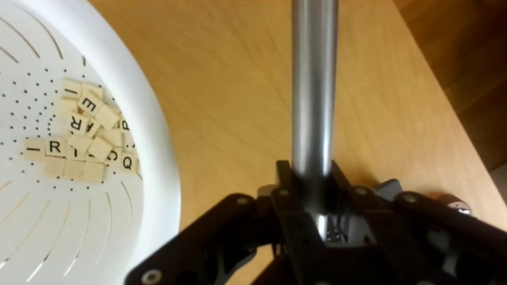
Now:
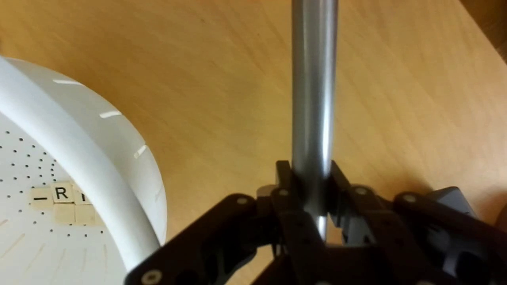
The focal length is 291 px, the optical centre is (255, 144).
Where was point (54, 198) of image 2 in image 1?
[47, 150]
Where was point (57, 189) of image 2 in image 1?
[51, 142]
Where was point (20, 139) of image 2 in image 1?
[25, 91]
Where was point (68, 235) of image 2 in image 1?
[54, 187]
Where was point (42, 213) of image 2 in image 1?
[31, 163]
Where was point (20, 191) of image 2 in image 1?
[14, 140]
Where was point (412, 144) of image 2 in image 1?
[367, 143]
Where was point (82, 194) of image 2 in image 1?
[75, 150]
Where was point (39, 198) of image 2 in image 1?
[31, 149]
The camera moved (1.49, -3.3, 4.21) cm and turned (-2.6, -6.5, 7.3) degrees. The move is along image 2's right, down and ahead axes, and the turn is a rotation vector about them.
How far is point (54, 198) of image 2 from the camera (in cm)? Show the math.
Match in image 1: (47, 150)
Lens distortion: small
With the camera's turn undone = (47, 150) rotated by (2.6, 6.5, -7.3) degrees = (95, 159)
Parallax in x = 95 - 54 = 41 px
Pixels from centre = 95 - 255 = -160 px
Depth = (focal length × move right - pixels from centre × move ahead) / parallax = (291 × 1.49 - (-160) × 4.21) / 41 = (433.59 - (-673.6)) / 41 = 1107.19 / 41 = 27.0 cm
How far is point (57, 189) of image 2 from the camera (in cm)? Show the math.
Match in image 1: (51, 142)
Lens distortion: small
With the camera's turn undone = (51, 142) rotated by (2.6, 6.5, -7.3) degrees = (97, 152)
Parallax in x = 97 - 57 = 40 px
Pixels from centre = 97 - 255 = -158 px
Depth = (focal length × move right - pixels from centre × move ahead) / parallax = (291 × 1.49 - (-158) × 4.21) / 40 = (433.59 - (-665.18)) / 40 = 1098.77 / 40 = 27.5 cm
